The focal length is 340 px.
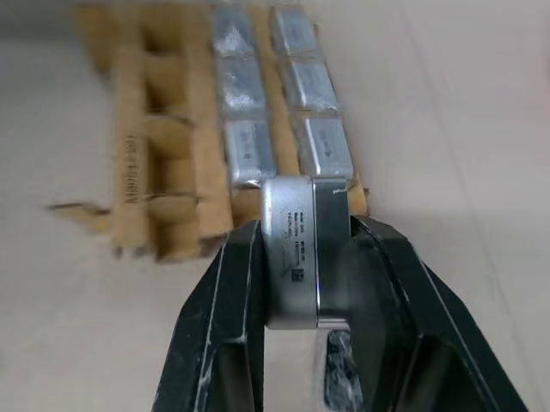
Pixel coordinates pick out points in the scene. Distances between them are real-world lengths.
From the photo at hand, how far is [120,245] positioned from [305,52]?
169 millimetres

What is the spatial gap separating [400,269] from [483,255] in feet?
0.681

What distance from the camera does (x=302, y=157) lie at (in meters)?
0.198

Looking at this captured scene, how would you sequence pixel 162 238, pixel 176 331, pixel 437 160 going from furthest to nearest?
pixel 437 160 → pixel 162 238 → pixel 176 331

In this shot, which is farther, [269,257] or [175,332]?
[269,257]

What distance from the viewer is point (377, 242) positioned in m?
0.074

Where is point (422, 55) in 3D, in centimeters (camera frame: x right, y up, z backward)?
(13.3, 13.2, -29.8)

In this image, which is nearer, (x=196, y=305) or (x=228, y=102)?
(x=196, y=305)

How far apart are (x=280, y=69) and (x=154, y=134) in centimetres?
9.3

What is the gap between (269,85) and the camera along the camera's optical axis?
221 mm

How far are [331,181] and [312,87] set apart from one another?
145 millimetres

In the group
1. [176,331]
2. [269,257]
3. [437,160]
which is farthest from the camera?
[437,160]

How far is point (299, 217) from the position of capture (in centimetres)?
8.6

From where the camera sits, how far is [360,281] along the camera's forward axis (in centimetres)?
7.5

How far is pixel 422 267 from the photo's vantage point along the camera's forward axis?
67 mm

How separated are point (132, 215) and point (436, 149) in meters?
0.223

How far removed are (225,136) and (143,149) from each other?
0.046m

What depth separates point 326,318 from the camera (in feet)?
0.272

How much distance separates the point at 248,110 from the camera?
0.200m

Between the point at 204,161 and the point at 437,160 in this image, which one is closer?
the point at 204,161

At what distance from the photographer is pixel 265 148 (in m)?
0.191

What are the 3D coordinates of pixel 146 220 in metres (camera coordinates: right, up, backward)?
(-0.063, -0.008, -0.171)

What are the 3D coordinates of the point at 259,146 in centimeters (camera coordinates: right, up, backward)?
(-0.7, 3.3, -19.0)
